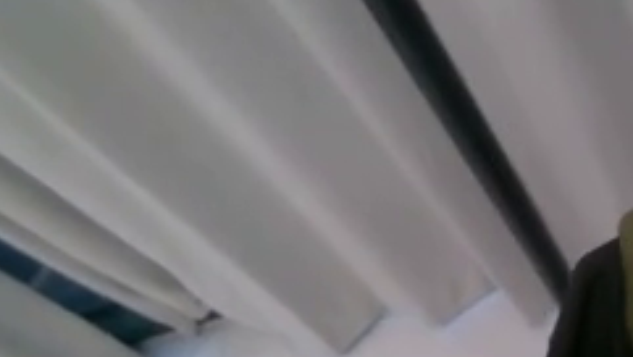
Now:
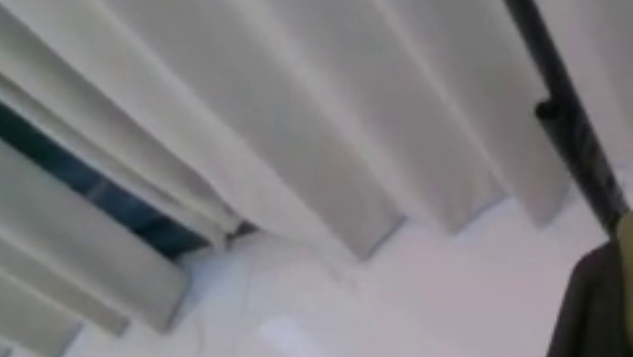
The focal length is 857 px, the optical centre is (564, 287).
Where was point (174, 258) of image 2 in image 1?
[137, 346]
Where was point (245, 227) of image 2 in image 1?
[214, 315]
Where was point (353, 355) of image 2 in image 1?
out of view
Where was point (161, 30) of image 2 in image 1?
[116, 134]
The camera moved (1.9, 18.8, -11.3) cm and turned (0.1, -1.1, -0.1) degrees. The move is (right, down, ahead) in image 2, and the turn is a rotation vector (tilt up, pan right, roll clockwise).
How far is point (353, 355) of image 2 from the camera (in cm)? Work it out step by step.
Match in image 1: out of view, so can't triangulate
Depth ~ 164.8 cm
